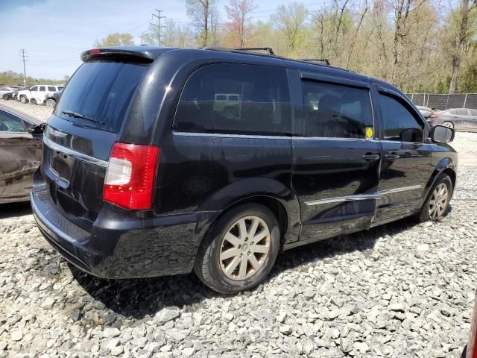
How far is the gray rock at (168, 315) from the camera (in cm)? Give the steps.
Opposite edges: (153, 320), (179, 308)
True size ≈ 20.6 cm
Size in the image = sqrt((179 - 153)^2 + (320 - 308)^2) = 29 px
Focal length ≈ 390 px
Depth = focal length * true size / size in the image = 390 * 20.6 / 29 = 277.0 cm
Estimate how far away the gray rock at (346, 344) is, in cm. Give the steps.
Opposite edges: (346, 337), (346, 352)
True size ≈ 10.3 cm
Size in the image = 352 - 337 = 15 px
Depth = focal length * true size / size in the image = 390 * 10.3 / 15 = 267.8 cm
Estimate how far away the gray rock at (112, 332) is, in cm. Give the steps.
Opposite edges: (102, 332), (120, 332)
True size ≈ 12.2 cm
Size in the image = 120 - 102 = 18 px
Depth = focal length * true size / size in the image = 390 * 12.2 / 18 = 264.3 cm
